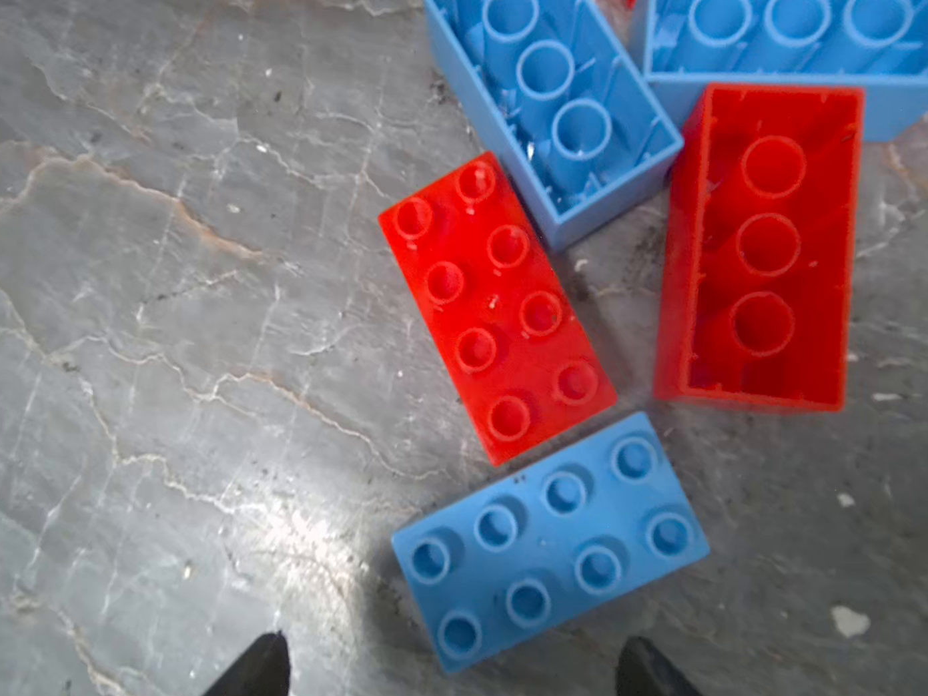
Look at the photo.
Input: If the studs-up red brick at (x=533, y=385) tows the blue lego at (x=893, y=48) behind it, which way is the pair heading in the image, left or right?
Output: left
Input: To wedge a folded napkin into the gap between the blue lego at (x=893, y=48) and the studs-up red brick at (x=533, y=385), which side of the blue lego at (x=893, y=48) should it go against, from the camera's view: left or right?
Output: left
